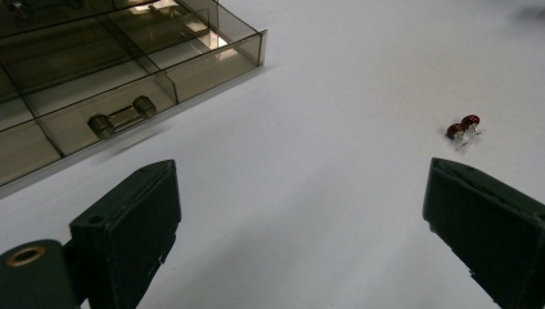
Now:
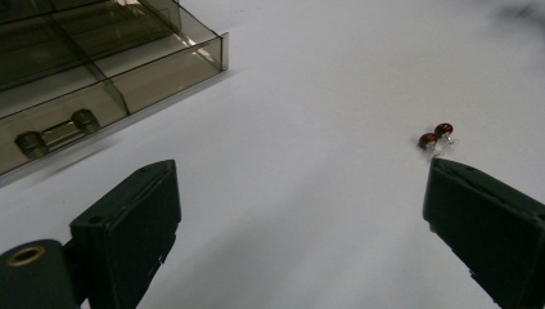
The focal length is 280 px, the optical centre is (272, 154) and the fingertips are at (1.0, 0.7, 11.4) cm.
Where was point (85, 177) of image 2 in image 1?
[144, 157]
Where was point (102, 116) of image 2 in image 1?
[157, 103]
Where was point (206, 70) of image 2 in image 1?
[244, 64]
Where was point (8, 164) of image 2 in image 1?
[82, 142]
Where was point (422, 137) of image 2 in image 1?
[450, 127]
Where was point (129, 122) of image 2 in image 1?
[179, 110]
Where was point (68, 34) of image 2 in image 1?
[122, 31]
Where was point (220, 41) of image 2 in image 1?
[260, 38]
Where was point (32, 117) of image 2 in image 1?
[100, 103]
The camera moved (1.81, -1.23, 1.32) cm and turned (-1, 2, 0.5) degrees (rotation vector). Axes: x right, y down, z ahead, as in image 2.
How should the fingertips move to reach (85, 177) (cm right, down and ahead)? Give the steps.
Match in image 1: (144, 157)
Lens distortion: small
With the camera's turn undone = (144, 157) rotated by (1, -2, -0.5) degrees = (132, 153)
Parallax in x = 132 - 85 = 47 px
Pixels from centre = 132 - 272 = -140 px
Depth = (focal length * move right - pixels from centre * move ahead) / parallax = (280 * 1.81 - (-140) * 1.32) / 47 = (506.8 - (-184.8)) / 47 = 691.6 / 47 = 14.7 cm
Right of the camera = (x - centre x) * depth / focal length = (85 - 272) * 14.7 / 280 = -9.8 cm
Down from the camera = (y - centre y) * depth / focal length = (177 - 154) * 14.7 / 280 = 1.2 cm
Offset = (right, down, depth) - fingertips = (-9.8, 1.2, 14.7) - (1.0, 0.7, 11.4) = (-10.8, 0.5, 3.3) cm
If I closed now, would that point be between the fingertips? no
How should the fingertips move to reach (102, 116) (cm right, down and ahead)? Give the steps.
Match in image 1: (157, 103)
Lens distortion: small
With the camera's turn undone = (157, 103) rotated by (1, -2, -0.5) degrees = (145, 98)
Parallax in x = 145 - 102 = 43 px
Pixels from centre = 145 - 272 = -127 px
Depth = (focal length * move right - pixels from centre * move ahead) / parallax = (280 * 1.81 - (-127) * 1.32) / 43 = (506.8 - (-167.64)) / 43 = 674.44 / 43 = 15.7 cm
Right of the camera ≈ -9.7 cm
Down from the camera ≈ -2.2 cm
Offset = (right, down, depth) - fingertips = (-9.7, -2.2, 15.7) - (1.0, 0.7, 11.4) = (-10.7, -2.9, 4.3) cm
If I closed now, would that point be between the fingertips? no
